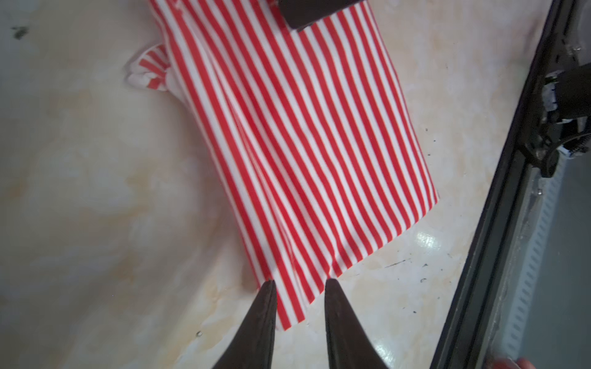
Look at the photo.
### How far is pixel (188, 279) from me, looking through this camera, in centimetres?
It's roughly 14.5 cm from the lens.

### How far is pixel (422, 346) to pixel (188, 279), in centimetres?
Roughly 23.9 cm.

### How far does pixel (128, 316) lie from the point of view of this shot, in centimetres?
13.3 cm or so.

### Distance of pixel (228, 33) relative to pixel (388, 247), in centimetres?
Somewhere around 21.5 cm.

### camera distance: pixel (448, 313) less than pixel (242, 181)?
no

